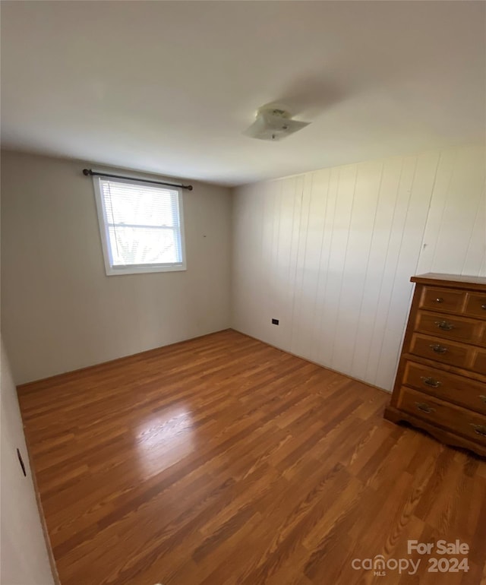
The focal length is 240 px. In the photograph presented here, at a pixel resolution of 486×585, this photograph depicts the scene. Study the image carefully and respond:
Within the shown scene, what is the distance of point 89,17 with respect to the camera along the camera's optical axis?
812mm

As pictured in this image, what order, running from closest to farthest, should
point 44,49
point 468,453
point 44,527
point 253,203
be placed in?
point 44,49
point 44,527
point 468,453
point 253,203

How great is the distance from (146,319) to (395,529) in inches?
118

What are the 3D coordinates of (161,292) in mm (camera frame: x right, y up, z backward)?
(-1115, 5, -3275)

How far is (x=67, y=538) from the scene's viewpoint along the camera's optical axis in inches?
48.1

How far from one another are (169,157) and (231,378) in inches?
92.3

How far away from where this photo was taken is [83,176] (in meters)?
2.51

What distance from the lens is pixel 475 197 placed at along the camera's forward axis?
6.05 feet

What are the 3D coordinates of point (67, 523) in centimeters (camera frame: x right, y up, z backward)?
(-94, -124, -128)

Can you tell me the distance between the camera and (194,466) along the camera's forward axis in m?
1.62

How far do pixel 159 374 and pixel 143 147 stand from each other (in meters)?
2.27

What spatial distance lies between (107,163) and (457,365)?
3605 mm

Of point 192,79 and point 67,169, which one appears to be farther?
point 67,169

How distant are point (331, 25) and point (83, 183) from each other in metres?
2.60

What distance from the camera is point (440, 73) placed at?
105 cm

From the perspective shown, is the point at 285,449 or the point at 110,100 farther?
the point at 285,449

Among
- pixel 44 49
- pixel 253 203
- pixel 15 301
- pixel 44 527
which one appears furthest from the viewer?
pixel 253 203

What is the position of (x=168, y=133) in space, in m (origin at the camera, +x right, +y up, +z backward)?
(-0.54, 1.14, -1.72)

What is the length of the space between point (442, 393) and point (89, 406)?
294 cm

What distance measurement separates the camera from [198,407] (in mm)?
2201

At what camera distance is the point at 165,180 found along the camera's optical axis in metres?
3.02

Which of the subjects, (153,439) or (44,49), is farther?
(153,439)

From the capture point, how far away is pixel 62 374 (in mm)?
2680
